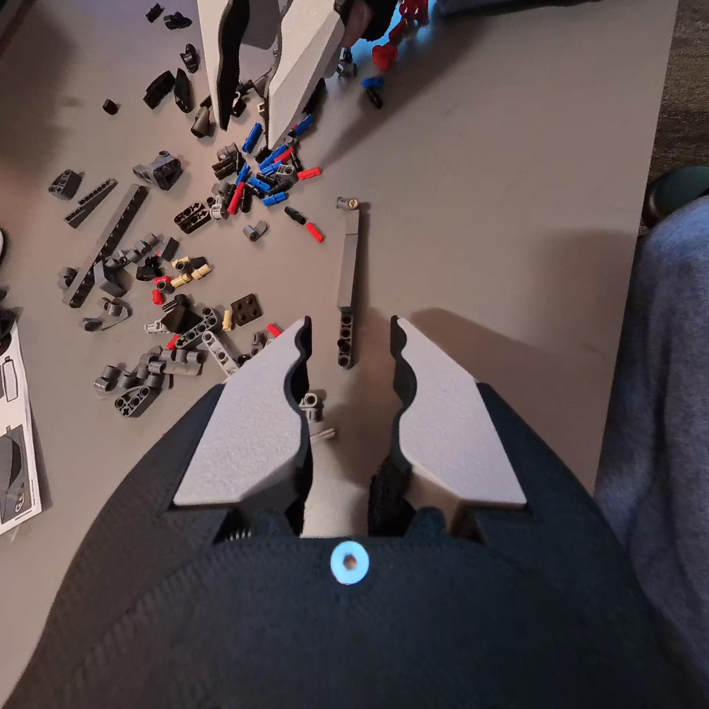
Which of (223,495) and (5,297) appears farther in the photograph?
(5,297)

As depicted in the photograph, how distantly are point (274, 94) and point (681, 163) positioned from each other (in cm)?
132.2

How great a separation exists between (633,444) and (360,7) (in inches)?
9.90

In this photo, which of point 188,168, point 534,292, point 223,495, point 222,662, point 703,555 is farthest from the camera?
point 188,168

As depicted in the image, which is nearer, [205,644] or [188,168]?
[205,644]

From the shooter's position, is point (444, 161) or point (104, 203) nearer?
point (444, 161)

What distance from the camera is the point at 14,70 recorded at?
29.7cm

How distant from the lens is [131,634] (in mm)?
42

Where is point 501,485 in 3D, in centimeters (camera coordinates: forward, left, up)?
(6.5, -3.1, -2.8)

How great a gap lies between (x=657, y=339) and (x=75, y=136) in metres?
0.436

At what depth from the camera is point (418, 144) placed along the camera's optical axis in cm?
19.6

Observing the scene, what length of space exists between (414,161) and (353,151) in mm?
43

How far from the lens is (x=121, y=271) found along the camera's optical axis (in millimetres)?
219

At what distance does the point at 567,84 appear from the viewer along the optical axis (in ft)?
0.610

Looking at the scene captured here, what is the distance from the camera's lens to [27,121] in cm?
27.6

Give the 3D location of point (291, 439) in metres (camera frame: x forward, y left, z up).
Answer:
(0.075, 0.016, -0.021)

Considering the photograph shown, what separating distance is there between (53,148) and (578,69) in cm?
40.8

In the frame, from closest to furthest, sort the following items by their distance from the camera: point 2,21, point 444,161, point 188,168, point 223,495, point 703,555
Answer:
point 223,495
point 703,555
point 444,161
point 188,168
point 2,21

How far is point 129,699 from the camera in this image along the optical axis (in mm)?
37

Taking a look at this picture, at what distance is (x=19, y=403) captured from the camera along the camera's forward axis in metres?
0.207

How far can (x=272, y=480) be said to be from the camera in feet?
0.217

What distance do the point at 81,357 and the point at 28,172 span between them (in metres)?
0.195

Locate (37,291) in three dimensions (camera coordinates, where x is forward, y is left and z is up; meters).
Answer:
(0.229, 0.241, 0.048)
